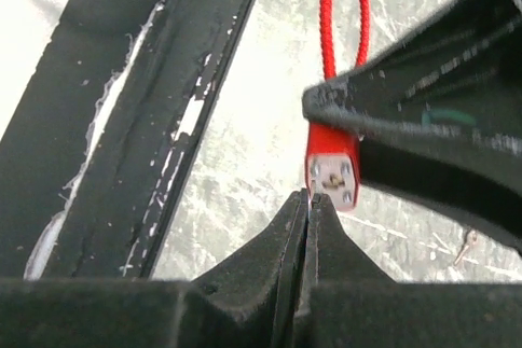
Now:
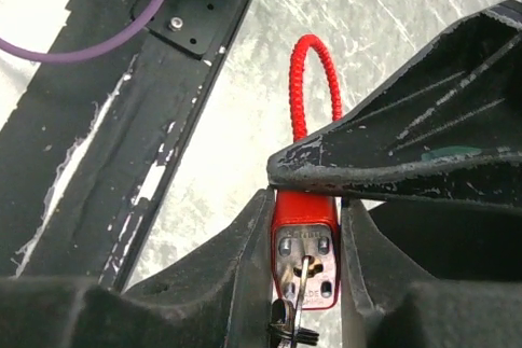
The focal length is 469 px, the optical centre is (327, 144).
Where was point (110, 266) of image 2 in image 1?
[155, 201]
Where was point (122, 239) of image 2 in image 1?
[165, 175]
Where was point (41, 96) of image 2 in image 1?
[74, 28]
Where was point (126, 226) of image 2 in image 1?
[168, 162]
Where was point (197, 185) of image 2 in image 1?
[237, 120]
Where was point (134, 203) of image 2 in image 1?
[174, 138]
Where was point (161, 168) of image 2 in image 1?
[199, 102]
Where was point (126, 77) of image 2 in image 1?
[159, 7]
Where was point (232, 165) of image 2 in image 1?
[271, 99]
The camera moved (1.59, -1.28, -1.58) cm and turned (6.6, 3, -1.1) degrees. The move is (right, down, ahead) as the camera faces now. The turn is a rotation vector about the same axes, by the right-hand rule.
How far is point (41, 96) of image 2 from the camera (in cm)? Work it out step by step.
Same point in image 1: (74, 28)
Lens distortion: small
Without the rotation = (74, 28) rotated by (-6.6, -3, 1.1) degrees = (49, 76)
Parallax in y = 76 − 96 = -20 px
Pixels from centre = 76 − 144 = -68 px
Depth = (focal length × move down − pixels from centre × move ahead) ÷ parallax = (469 × (-1.28) − (-68) × (-1.58)) ÷ (-20) = (-600.32 − 107.44) ÷ (-20) = -707.76 ÷ (-20) = 35.4 cm
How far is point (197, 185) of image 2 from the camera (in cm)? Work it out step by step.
Same point in image 1: (237, 120)
Lens distortion: small
Without the rotation = (237, 120) rotated by (-6.6, -3, 1.1) degrees = (211, 172)
Parallax in x = 211 − 197 = 14 px
Pixels from centre = 211 − 327 = -116 px
Depth = (focal length × move right − pixels from centre × move ahead) ÷ parallax = (469 × 1.59 − (-116) × (-1.58)) ÷ 14 = (745.71 − 183.28) ÷ 14 = 562.43 ÷ 14 = 40.2 cm
